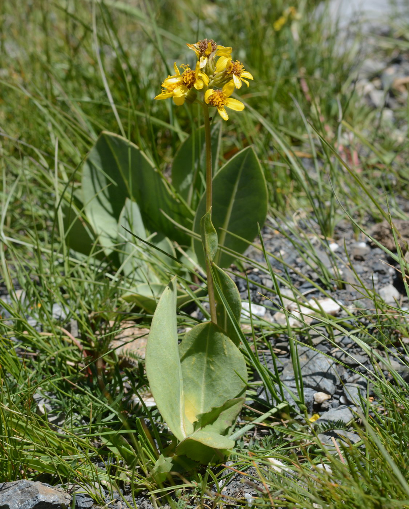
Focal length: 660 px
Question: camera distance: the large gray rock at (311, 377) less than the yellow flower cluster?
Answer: No.

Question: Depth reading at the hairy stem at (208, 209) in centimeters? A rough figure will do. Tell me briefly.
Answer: Close to 37 cm.

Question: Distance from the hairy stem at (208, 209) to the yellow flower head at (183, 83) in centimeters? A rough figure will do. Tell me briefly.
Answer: 7 cm

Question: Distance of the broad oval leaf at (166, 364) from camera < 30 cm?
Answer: No.

